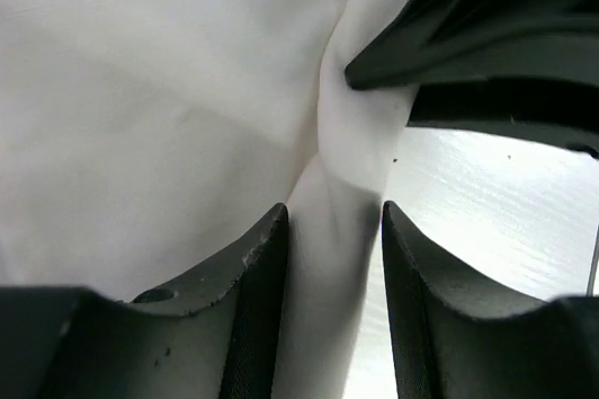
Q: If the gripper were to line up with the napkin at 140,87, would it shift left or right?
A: left
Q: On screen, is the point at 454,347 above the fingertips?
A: no
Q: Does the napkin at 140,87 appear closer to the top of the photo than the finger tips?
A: yes
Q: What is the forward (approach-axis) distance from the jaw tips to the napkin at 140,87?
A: 2.9 cm
